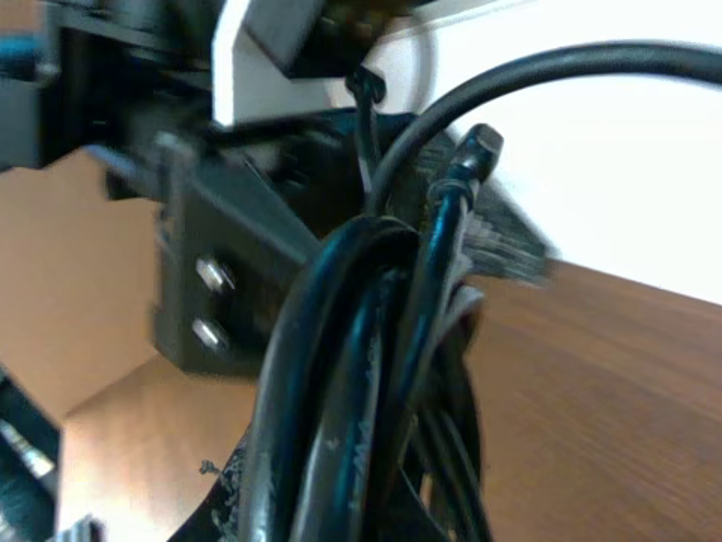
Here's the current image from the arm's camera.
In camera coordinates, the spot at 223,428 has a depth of 71cm.
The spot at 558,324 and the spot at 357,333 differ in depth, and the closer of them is the spot at 357,333.
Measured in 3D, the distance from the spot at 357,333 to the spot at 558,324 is 63cm.
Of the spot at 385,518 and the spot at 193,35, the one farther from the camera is the spot at 193,35.
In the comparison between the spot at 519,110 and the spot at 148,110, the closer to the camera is the spot at 148,110.
